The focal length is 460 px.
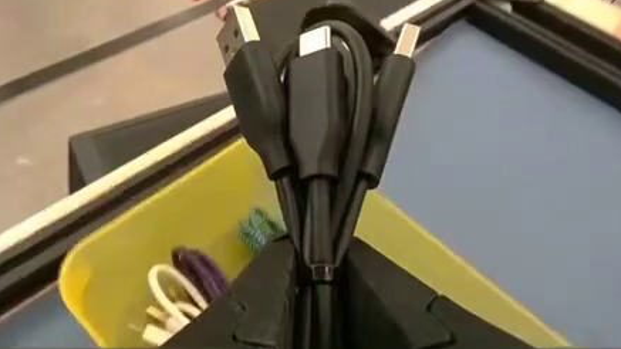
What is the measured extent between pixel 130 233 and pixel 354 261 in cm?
13.3

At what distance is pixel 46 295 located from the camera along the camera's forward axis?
220 millimetres

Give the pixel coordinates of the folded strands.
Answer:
[313,234]

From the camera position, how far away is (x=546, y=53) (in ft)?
1.368

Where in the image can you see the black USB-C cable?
(313, 100)

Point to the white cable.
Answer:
(165, 301)

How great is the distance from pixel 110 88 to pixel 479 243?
1.481 meters

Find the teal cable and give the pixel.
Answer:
(260,227)

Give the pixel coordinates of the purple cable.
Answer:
[195, 268]

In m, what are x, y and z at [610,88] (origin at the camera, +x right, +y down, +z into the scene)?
(0.248, -0.071, 0.399)

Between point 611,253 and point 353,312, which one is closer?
point 353,312

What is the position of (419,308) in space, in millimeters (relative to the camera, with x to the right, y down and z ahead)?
(16, 20, 71)

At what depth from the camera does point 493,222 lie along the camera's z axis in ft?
0.992

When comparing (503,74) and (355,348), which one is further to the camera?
(503,74)

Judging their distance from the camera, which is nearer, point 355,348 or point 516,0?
point 355,348

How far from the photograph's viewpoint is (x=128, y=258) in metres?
0.199

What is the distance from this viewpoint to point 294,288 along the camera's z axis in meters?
0.088

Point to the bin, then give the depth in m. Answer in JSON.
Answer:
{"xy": [101, 268], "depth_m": 0.186}

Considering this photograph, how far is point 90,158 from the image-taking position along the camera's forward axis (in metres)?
0.671

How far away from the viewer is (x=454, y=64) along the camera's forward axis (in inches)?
15.75

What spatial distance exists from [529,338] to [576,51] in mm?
320

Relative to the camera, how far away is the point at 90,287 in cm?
18.0

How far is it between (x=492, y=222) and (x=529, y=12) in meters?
0.253
